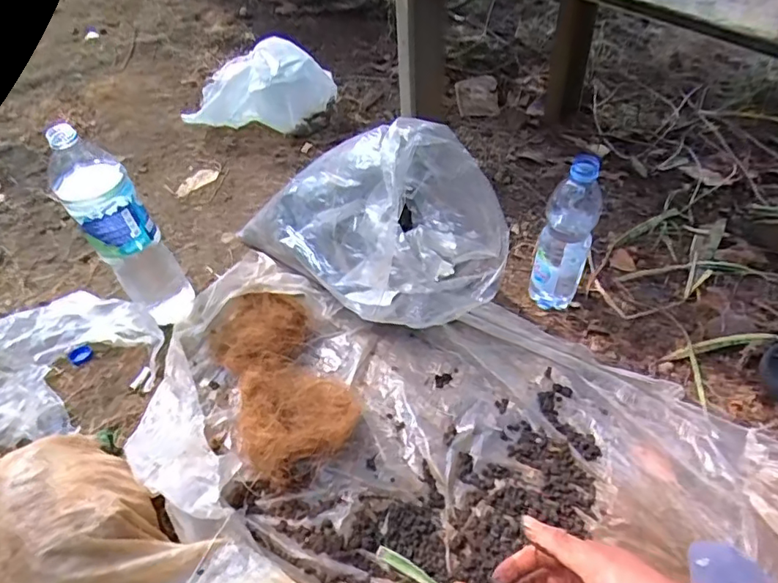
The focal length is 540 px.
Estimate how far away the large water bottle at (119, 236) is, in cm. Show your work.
Edge pixels: (48, 127), (186, 313)
Actual size: about 31.2 cm
Size in the image = sqrt((186 - 48)^2 + (313 - 127)^2) = 232 px
Distance from the camera = focal length * actual size / size in the image = 540 * 31.2 / 232 = 72.6 cm
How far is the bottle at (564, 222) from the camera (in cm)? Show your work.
Edge pixels: (588, 153), (546, 310)
Actual size: about 21.8 cm
Size in the image = sqrt((588 - 546)^2 + (310 - 153)^2) = 163 px
Distance from the camera = focal length * actual size / size in the image = 540 * 21.8 / 163 = 72.2 cm
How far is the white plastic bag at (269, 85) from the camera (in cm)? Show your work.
Edge pixels: (186, 123), (296, 44)
Actual size: about 29.1 cm
Size in the image = sqrt((296 - 186)^2 + (123 - 44)^2) = 135 px
Distance from the camera = focal length * actual size / size in the image = 540 * 29.1 / 135 = 116.4 cm
